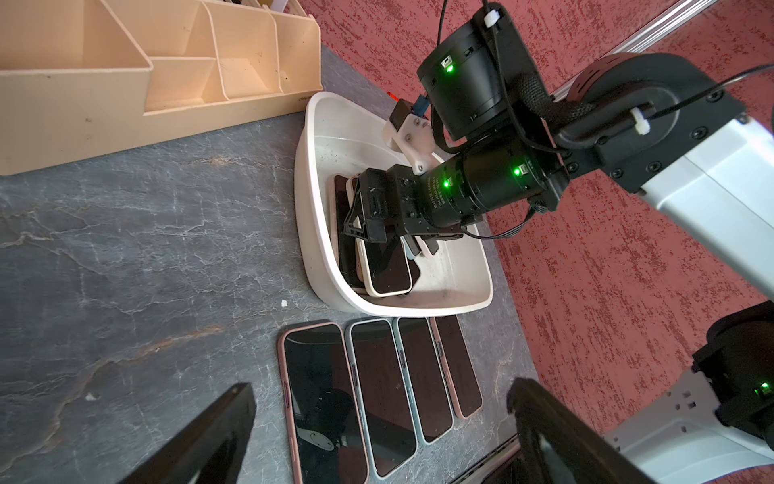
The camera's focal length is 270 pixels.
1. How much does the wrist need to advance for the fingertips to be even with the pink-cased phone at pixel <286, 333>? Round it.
Roughly 14 cm.
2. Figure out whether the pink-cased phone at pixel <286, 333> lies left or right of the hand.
Left.
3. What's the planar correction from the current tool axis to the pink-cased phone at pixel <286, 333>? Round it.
Left by 10 cm; down by 11 cm.
